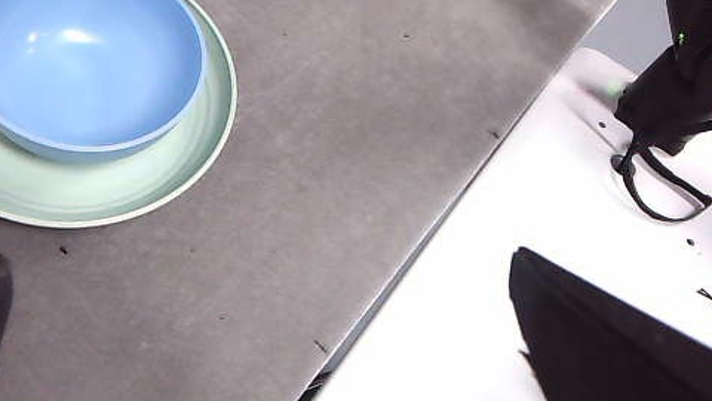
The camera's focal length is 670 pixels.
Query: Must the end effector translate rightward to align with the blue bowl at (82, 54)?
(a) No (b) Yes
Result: a
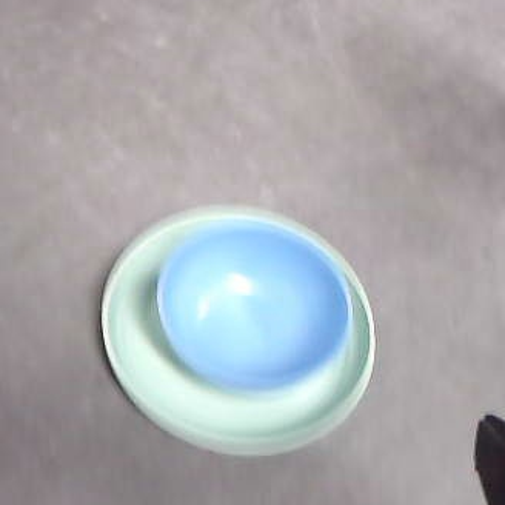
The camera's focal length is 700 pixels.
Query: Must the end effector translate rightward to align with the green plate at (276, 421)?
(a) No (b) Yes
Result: b
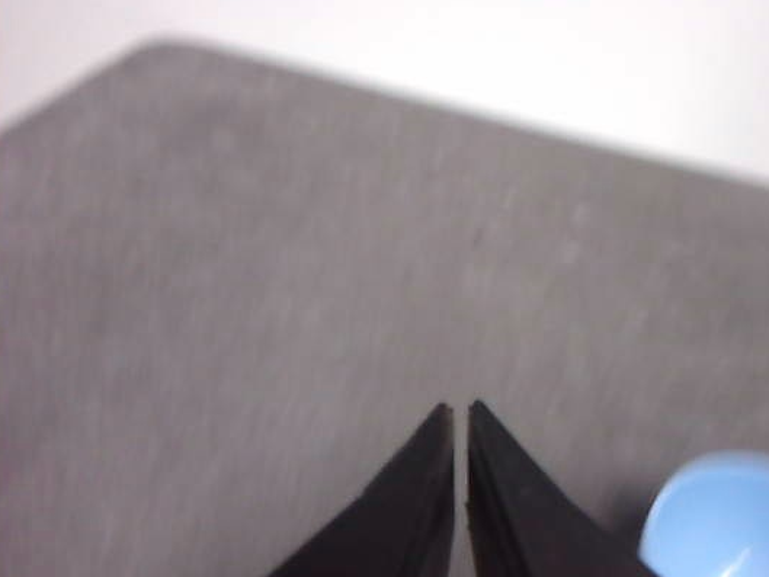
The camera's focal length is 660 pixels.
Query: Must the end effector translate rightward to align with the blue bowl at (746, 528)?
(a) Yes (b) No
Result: a
